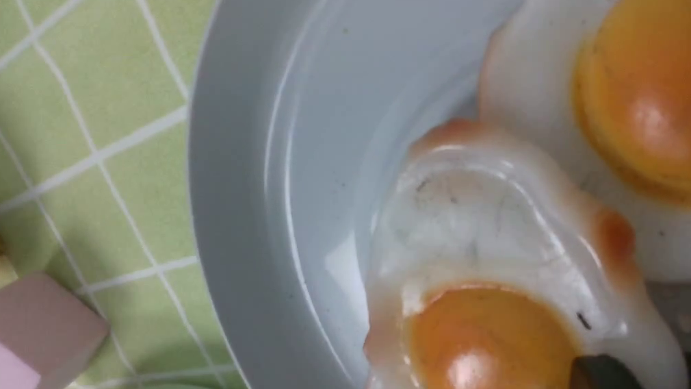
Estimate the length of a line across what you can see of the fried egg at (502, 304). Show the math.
Real size: about 5.3 cm
Endpoints: (368, 304), (651, 304)
Apparent size = 651 - 368 = 283 px
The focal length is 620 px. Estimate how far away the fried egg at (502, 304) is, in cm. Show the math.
Distance = focal length * real size / apparent size = 620 * 5.3 / 283 = 11.6 cm
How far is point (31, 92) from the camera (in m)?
0.204
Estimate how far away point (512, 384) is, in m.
0.111
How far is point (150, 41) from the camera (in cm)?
16.9
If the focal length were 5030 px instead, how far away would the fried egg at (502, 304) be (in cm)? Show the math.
Distance = focal length * real size / apparent size = 5030 * 5.3 / 283 = 94.2 cm
